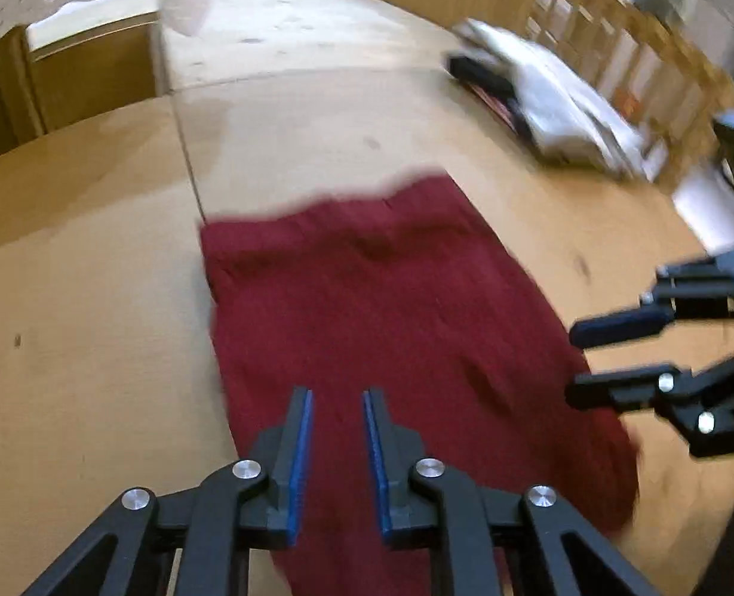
Prompt: Looking at this photo, is the dark red garment at (391, 339) or point (258, 400) farther from where the picture was taken?
Options: the dark red garment at (391, 339) | point (258, 400)
Response: the dark red garment at (391, 339)

Prompt: Give the 3D distance separating point (235, 124) and the wooden table at (45, 345).
Options: 0.415 meters | 0.743 meters | 0.232 meters
Response: 0.232 meters

Prompt: Work out how far the dark red garment at (391, 339) is from point (451, 120).
Options: 0.176 meters | 0.114 meters | 0.424 meters | 0.273 meters
Response: 0.273 meters

Prompt: Report the depth value at the wooden table at (45, 345).
Options: 0.146 meters | 0.208 meters
Response: 0.146 meters

